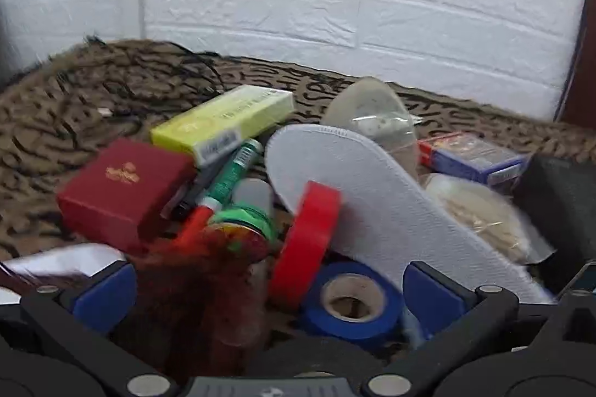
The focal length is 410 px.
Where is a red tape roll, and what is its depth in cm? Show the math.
Position in the image: (308, 239)
Edge pixels: (285, 239), (324, 254)
Size in the image = sqrt((324 - 285)^2 + (254 - 239)^2) = 42 px
Real size: about 1.9 cm
Depth = focal length * real size / size in the image = 410 * 1.9 / 42 = 18.5 cm
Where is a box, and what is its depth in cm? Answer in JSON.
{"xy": [583, 208], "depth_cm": 20.5}
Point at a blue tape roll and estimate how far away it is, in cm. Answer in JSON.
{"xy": [318, 320], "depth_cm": 19.0}
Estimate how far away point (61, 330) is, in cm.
7.3
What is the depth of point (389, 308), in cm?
19.5
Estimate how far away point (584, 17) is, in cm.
41.6
